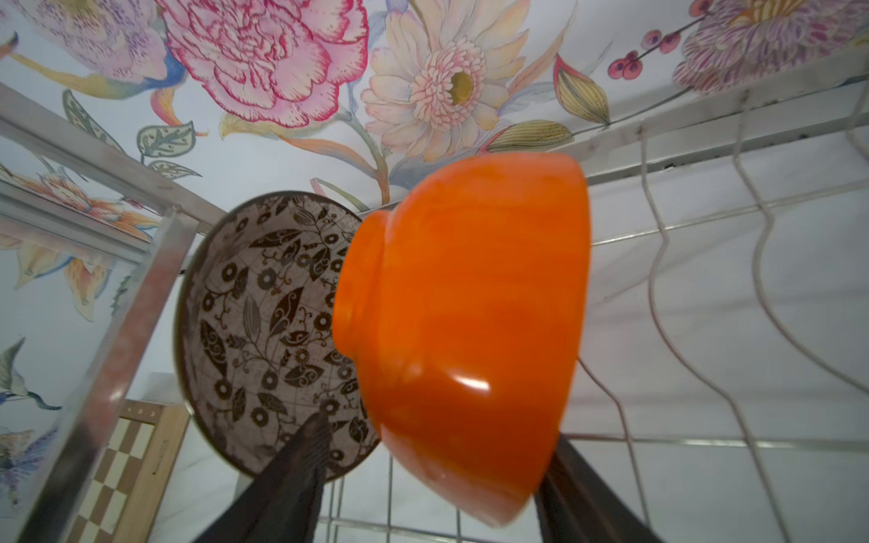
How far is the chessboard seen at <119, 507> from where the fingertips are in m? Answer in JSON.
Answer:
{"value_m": 0.352}
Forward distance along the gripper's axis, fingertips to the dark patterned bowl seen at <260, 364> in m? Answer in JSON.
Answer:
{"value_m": 0.047}
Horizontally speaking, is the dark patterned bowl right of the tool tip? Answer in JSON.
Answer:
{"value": false}
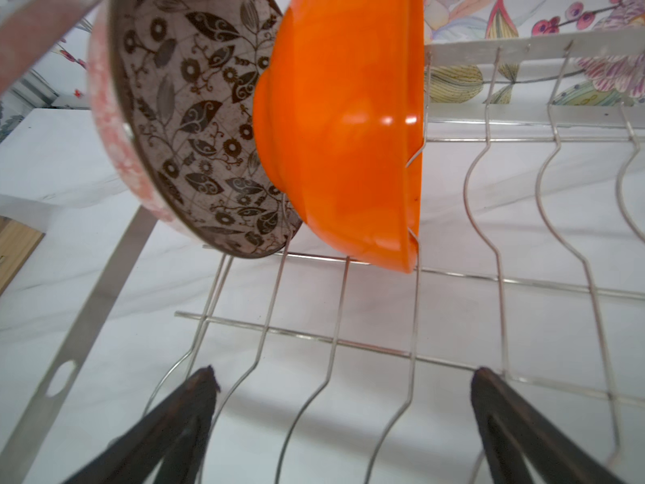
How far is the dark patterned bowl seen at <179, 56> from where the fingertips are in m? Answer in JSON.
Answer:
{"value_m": 0.153}
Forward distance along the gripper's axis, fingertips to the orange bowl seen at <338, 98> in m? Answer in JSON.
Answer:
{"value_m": 0.014}
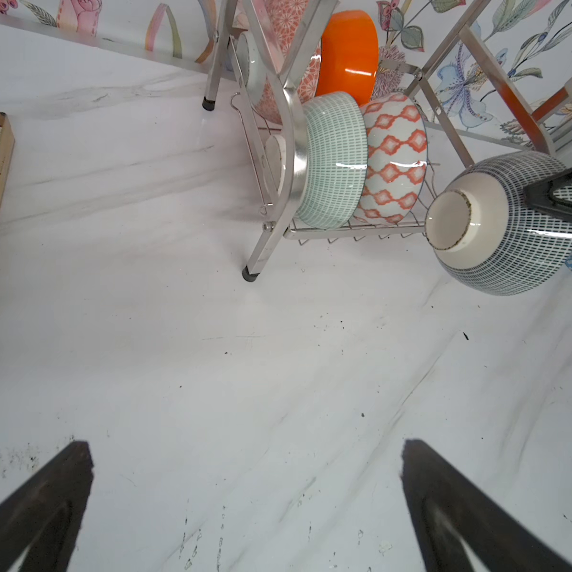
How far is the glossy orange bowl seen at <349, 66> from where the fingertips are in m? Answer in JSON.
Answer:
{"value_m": 0.339}
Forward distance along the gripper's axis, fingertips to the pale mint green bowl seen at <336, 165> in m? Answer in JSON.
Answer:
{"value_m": 0.193}
